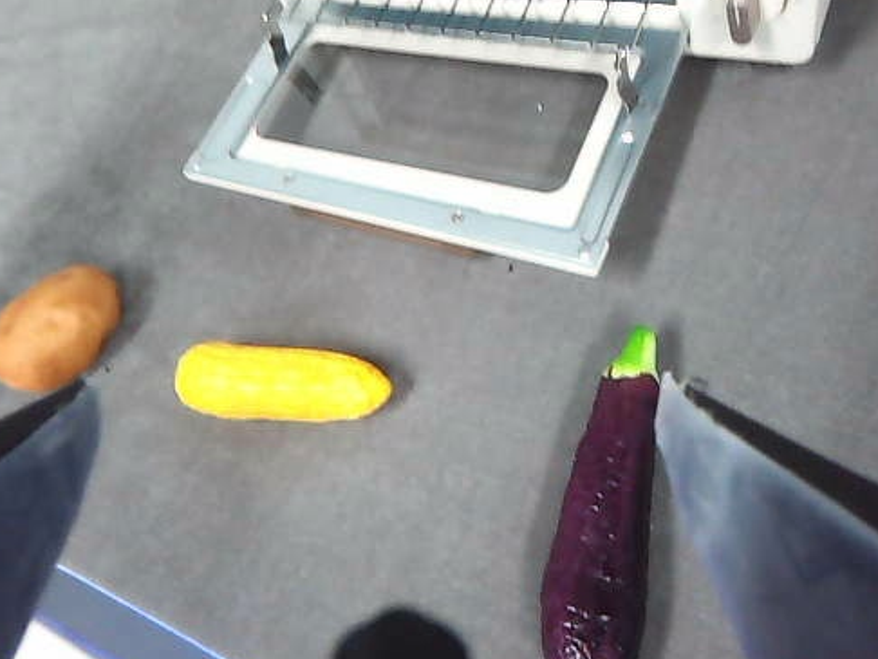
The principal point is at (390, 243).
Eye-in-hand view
[request] Give the position of the corn in the camera frame (x right, y down, z forward), in inches.
[reply] (-3.3, 3.1, 18.2)
[request] Write the position of the eggplant relative to the camera as x, y, z, in inches, using the axes x right, y down, z forward.
[reply] (3.6, 5.5, 14.2)
[request] With the camera at the origin and axes x right, y down, z forward, what are the coordinates of the matte brown potato in inches?
[reply] (-8.5, 2.3, 20.3)
